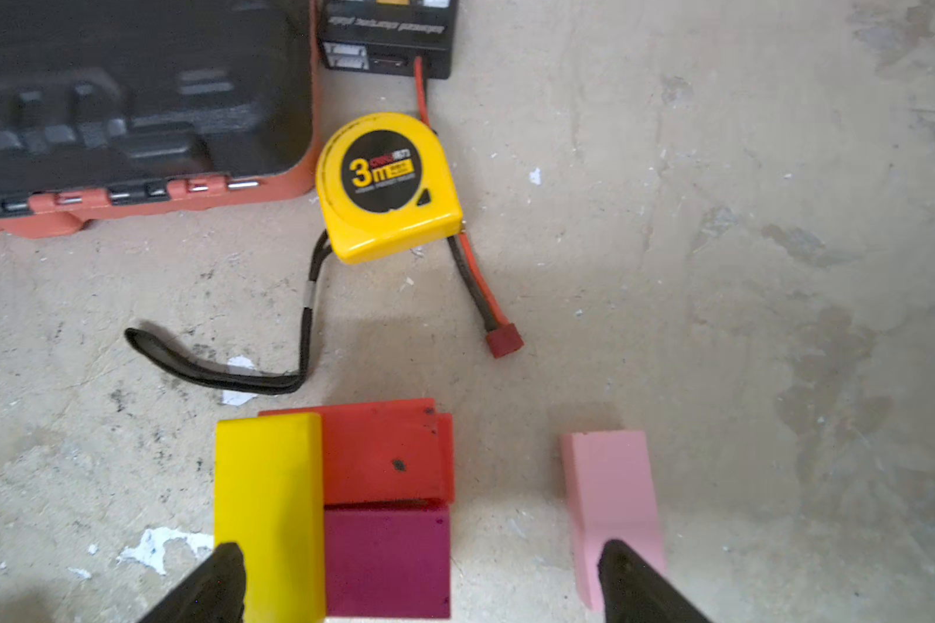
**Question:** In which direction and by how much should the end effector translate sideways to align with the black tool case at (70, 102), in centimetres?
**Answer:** 12.2 cm to the left

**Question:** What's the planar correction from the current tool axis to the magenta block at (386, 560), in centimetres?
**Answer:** 0.9 cm to the left, 2.4 cm down

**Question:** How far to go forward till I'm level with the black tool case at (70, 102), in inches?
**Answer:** About 4.0 in

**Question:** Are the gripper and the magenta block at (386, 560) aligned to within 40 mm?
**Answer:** Yes

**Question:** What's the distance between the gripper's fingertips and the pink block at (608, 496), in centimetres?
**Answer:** About 9.4 cm

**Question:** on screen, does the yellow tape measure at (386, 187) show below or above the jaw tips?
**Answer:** Above

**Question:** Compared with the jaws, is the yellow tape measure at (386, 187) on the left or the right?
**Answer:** Left

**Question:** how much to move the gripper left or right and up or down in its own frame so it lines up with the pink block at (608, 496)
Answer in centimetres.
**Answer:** 7.4 cm to the right, 3.1 cm down

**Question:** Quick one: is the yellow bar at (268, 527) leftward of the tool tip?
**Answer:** Yes

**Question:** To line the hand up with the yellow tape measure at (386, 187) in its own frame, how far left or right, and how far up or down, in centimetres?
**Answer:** 1.1 cm to the left, 6.6 cm up

